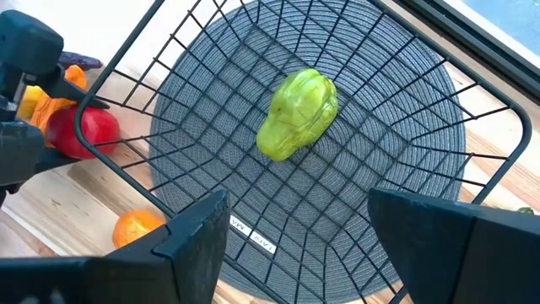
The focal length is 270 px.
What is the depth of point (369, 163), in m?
0.33
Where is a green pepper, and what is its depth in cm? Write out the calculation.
Location: (297, 114)
Endpoints: (267, 155), (326, 77)
Span in the image = sqrt((326 - 267)**2 + (155 - 77)**2) = 98 px
Actual span ~ 10.0 cm
Distance from the camera = focal length * actual span / span in the image = 270 * 10.0 / 98 = 27.6 cm
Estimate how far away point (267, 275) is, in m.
0.32
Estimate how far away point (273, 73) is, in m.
0.33
